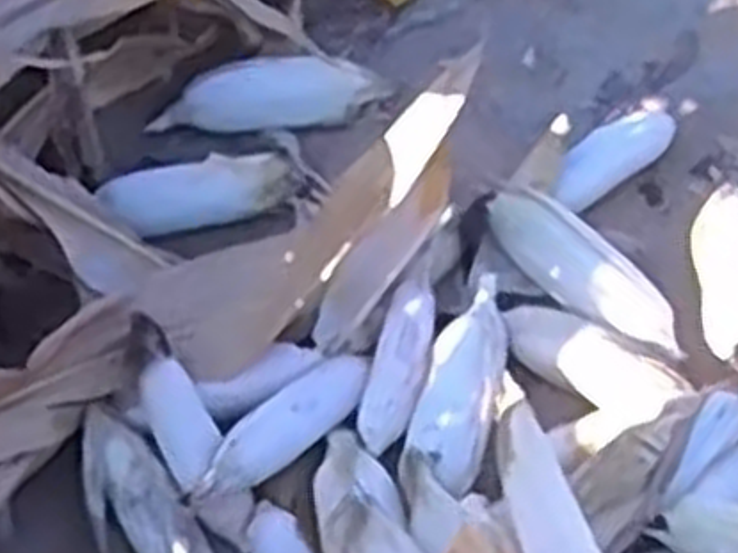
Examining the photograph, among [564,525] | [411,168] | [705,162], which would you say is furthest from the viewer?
[705,162]

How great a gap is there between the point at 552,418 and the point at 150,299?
35.5cm

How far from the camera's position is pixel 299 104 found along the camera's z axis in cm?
131.7

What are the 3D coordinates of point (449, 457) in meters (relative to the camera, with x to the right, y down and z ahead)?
(0.063, 0.143, 1.024)

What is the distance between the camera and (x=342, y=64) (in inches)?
52.48

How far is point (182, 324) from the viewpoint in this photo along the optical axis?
3.649 ft

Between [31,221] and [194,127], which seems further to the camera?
[194,127]

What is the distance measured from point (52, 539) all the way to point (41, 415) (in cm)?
9.8

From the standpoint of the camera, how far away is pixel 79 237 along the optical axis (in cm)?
114.4

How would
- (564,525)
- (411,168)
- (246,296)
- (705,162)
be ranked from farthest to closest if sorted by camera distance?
(705,162)
(246,296)
(411,168)
(564,525)

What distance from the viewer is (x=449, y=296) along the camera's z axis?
118.5 cm

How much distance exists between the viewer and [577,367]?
108.5 cm

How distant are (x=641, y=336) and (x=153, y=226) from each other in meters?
0.460

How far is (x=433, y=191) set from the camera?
1042 mm

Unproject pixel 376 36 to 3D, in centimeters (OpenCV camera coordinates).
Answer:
(0.8, -25.6, 140.1)

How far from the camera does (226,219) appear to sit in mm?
1237

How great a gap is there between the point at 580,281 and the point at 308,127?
0.338m

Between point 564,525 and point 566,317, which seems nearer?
point 564,525

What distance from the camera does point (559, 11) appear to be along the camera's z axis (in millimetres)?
1419

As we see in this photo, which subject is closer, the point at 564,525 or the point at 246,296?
the point at 564,525

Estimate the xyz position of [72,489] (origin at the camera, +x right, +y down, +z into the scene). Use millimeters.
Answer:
(-239, 172, 1047)

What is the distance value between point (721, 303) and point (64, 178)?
579 millimetres

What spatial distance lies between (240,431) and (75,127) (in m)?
0.335
